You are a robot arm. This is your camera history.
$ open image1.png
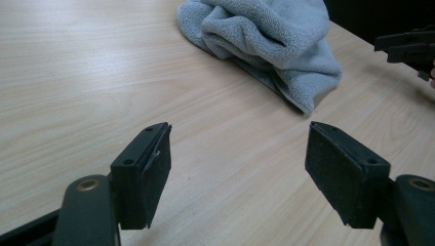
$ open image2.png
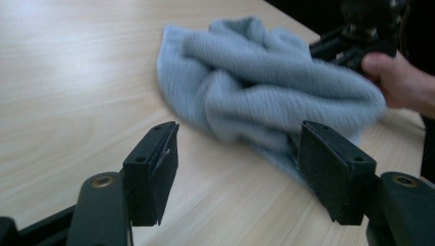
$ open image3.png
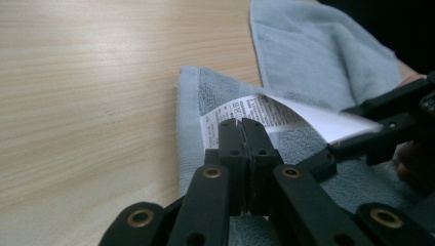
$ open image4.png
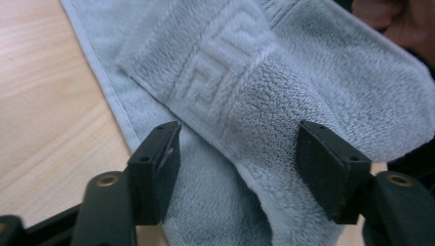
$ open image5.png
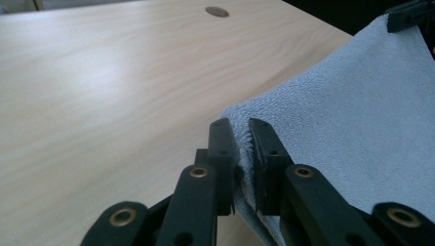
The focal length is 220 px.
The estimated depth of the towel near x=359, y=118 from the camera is 22 cm.
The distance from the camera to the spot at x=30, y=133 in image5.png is 18 cm.
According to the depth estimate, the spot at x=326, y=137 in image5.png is 20 cm from the camera.
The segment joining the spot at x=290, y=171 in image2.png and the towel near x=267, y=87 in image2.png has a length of 8 cm.
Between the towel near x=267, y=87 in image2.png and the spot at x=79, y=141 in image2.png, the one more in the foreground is the spot at x=79, y=141 in image2.png.
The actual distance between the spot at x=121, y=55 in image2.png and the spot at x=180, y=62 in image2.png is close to 7 cm.
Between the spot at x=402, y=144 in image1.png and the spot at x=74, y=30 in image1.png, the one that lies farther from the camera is the spot at x=402, y=144 in image1.png.
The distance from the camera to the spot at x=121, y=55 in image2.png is 24 cm.
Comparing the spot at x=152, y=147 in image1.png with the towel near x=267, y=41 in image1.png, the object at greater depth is the towel near x=267, y=41 in image1.png.
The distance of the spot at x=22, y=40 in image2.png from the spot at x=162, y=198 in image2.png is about 23 cm.
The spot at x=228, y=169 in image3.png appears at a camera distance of 8 cm.
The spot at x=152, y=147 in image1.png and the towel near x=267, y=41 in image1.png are 19 cm apart.
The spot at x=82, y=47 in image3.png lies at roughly 19 cm from the camera.
